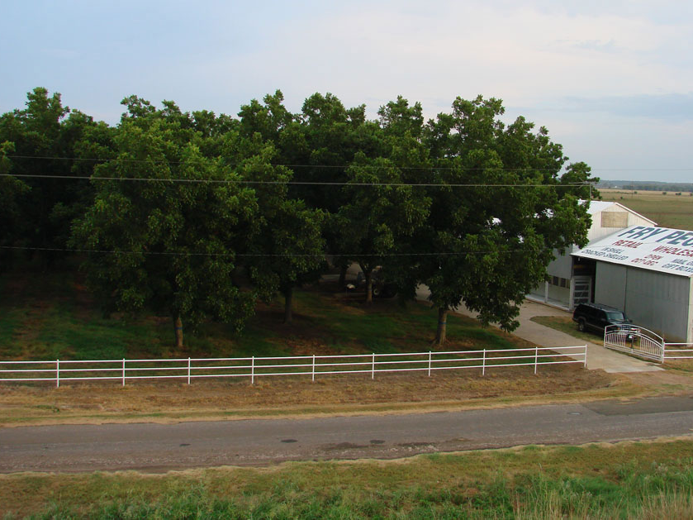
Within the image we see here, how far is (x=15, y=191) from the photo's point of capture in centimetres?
3057

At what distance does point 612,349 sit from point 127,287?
2049cm

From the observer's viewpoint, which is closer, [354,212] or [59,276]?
[354,212]

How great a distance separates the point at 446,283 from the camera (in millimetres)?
24862

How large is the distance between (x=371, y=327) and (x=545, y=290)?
1510 centimetres

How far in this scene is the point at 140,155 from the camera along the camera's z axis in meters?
21.4

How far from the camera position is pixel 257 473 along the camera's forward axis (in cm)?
1253

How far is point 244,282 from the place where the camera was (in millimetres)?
37550

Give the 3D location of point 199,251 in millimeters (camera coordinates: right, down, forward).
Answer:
(-5209, -295, 22409)

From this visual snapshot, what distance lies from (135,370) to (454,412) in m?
11.2

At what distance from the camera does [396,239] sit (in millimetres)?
25409

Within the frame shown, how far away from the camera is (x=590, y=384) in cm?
2143

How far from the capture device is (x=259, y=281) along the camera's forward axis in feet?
78.2

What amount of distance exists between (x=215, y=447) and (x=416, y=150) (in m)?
14.6

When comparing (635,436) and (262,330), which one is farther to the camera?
(262,330)

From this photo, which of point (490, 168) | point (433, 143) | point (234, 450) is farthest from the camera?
point (433, 143)

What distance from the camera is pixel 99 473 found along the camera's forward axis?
12.3 m

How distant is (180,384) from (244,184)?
7.55 m

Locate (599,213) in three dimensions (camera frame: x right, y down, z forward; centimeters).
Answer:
(1551, -284, 3776)

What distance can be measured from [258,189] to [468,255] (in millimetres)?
8253

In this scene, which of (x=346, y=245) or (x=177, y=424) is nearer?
(x=177, y=424)

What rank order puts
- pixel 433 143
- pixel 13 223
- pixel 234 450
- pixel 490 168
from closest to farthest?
pixel 234 450 < pixel 490 168 < pixel 433 143 < pixel 13 223

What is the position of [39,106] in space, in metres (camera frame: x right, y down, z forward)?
(-16.81, -8.42, 34.94)
